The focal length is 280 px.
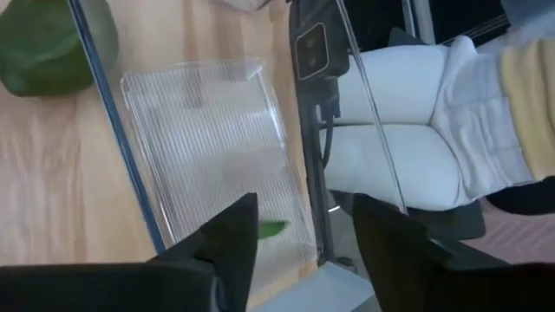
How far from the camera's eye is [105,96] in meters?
0.12

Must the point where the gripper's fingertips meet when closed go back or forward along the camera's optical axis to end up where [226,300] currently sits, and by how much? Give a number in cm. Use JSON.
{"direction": "back", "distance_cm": 4.3}

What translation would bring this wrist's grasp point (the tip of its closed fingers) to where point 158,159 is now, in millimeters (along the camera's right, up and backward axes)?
(-105, 18, -108)

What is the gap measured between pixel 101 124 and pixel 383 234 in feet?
0.68

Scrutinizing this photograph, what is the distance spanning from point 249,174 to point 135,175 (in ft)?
0.45

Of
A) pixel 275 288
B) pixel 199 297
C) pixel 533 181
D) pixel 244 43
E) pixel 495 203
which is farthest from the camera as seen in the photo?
pixel 495 203

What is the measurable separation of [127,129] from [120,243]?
0.08 m

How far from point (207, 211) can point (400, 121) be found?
55.3 centimetres

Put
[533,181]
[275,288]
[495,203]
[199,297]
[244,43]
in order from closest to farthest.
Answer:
[199,297], [275,288], [244,43], [533,181], [495,203]

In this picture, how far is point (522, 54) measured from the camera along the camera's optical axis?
20.69 inches

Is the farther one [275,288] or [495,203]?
[495,203]

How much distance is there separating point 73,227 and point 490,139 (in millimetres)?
685

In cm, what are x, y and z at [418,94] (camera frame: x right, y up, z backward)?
(30.7, 14.3, -62.2)

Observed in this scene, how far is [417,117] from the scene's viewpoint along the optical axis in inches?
25.31

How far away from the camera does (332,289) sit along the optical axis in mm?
229

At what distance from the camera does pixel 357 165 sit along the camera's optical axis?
569 mm

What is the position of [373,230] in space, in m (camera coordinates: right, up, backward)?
(0.029, -0.022, -0.087)

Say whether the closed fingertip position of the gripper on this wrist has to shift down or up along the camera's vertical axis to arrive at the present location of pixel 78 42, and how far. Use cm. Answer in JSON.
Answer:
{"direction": "up", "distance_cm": 8.8}

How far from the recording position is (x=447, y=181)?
23.67 inches

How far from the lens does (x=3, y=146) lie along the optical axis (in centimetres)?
17.5

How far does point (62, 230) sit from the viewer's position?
0.18 m

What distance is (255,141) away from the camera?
0.851 feet

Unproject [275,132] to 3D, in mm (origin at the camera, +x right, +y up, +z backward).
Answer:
(-5, 26, -270)

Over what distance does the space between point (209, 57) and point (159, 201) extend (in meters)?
0.13

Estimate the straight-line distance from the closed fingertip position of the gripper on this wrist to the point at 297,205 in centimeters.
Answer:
16.6

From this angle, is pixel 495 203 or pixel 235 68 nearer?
pixel 235 68

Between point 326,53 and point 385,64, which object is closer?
point 326,53
